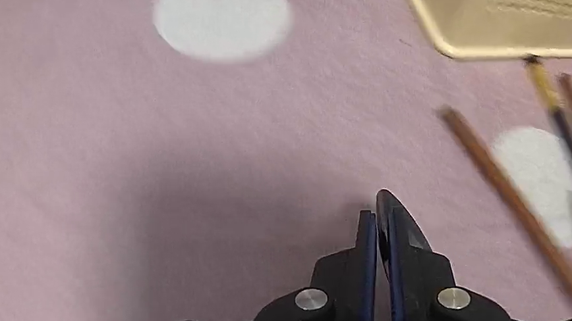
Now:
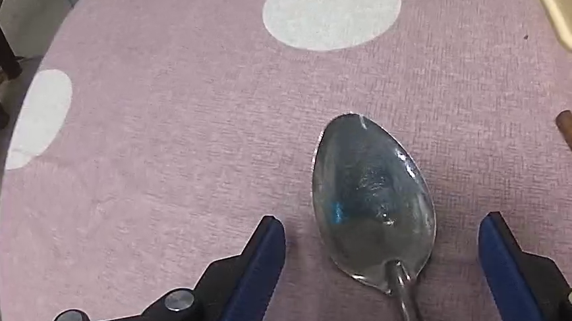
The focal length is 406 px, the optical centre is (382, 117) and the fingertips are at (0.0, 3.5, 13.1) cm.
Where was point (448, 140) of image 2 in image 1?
[351, 137]
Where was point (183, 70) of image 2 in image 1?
[79, 82]
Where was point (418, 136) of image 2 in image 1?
[324, 135]
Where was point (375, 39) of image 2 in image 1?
[268, 45]
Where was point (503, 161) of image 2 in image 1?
[400, 152]
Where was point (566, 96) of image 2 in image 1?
[442, 92]
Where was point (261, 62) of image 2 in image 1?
[161, 71]
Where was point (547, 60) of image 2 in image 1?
[422, 62]
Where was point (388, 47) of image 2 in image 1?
[282, 52]
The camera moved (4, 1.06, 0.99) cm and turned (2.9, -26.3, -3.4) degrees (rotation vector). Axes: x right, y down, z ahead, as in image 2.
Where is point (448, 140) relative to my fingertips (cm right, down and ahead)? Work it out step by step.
In image 1: (351, 137)
Lens distortion: small
Corrected for the turn = (351, 137) rotated by (-2.9, 26.3, 3.4) degrees = (544, 164)
Shift in x = 544 - 448 = 96 px
Pixels from centre = 544 - 382 = 162 px
Depth = (focal length * move right - pixels from centre * move ahead) / shift = (406 * 4 - 162 * 0.99) / 96 = (1624 - 160.38) / 96 = 1463.62 / 96 = 15.2 cm
Right of the camera = (x - centre x) * depth / focal length = (448 - 382) * 15.2 / 406 = 2.5 cm
Down from the camera = (y - centre y) * depth / focal length = (140 - 117) * 15.2 / 406 = 0.9 cm
Offset = (right, down, depth) - fingertips = (2.5, 0.9, 15.2) - (0.0, 3.5, 13.1) = (2.5, -2.6, 2.1) cm
Between the fingers? no
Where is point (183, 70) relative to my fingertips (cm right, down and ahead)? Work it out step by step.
In image 1: (79, 82)
Lens distortion: too large to triangulate
Estimated depth ≈ 17.8 cm
Right of the camera ≈ -9.6 cm
Down from the camera ≈ -2.3 cm
Offset = (right, down, depth) - fingertips = (-9.6, -2.3, 17.8) - (0.0, 3.5, 13.1) = (-9.6, -5.8, 4.7) cm
Between the fingers? no
